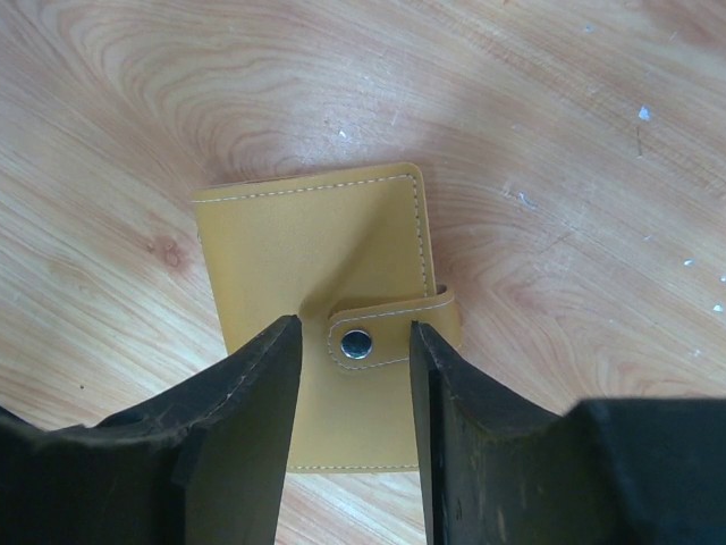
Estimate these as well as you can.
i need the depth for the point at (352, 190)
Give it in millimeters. Roughly 144 mm.
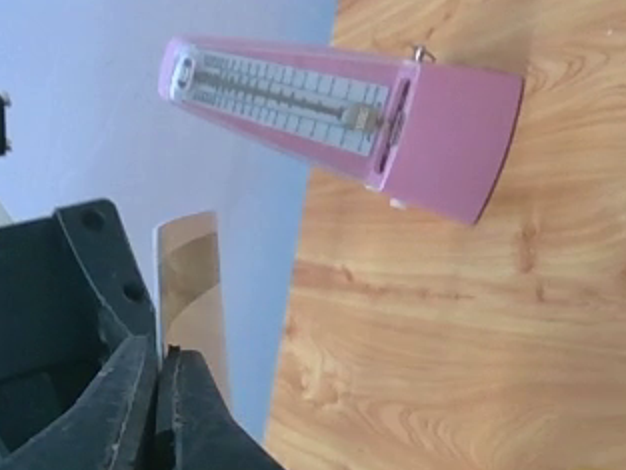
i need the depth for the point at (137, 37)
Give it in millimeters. Roughly 785 mm.
